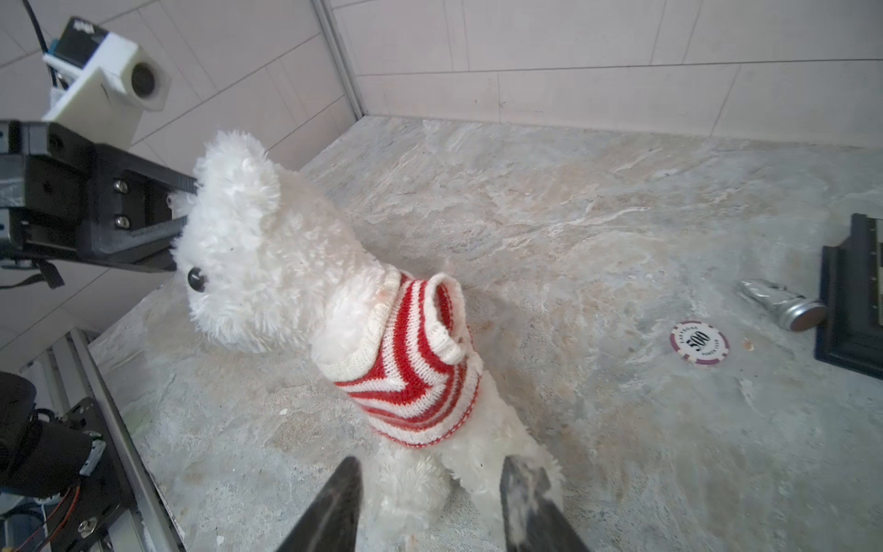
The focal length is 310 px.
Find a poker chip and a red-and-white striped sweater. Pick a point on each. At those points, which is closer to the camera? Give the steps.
Poker chip: at (700, 343), depth ≈ 27.1 cm
Red-and-white striped sweater: at (420, 382), depth ≈ 16.8 cm
Comparison: 16.8 < 27.1
Answer: red-and-white striped sweater
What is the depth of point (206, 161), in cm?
17.6
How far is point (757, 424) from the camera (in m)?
0.231
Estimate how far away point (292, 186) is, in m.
0.184
